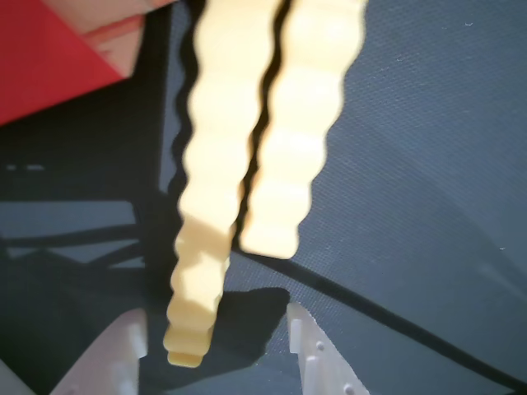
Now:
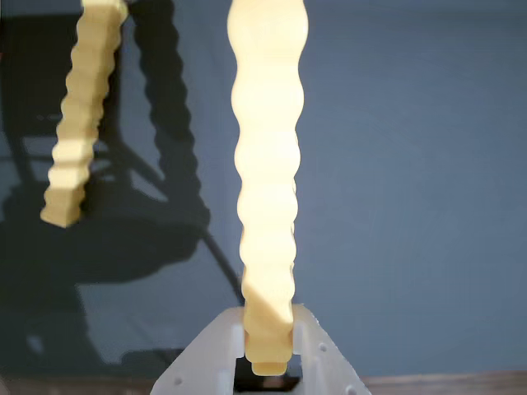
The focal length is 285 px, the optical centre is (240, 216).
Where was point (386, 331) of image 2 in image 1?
out of view
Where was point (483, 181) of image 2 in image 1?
out of view
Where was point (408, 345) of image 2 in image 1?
out of view
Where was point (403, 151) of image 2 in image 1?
out of view
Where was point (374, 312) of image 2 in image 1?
out of view
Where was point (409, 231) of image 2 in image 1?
out of view
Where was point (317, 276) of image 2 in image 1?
out of view
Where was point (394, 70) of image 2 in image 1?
out of view
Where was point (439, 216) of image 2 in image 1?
out of view
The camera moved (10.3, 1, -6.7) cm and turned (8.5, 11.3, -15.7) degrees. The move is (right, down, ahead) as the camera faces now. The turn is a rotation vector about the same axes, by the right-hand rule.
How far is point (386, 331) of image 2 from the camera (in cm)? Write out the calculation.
Same point in image 1: out of view, so can't triangulate
Depth by eye ≈ 20.5 cm
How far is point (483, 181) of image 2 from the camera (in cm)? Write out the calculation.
Same point in image 1: out of view, so can't triangulate
Depth by eye ≈ 18.4 cm
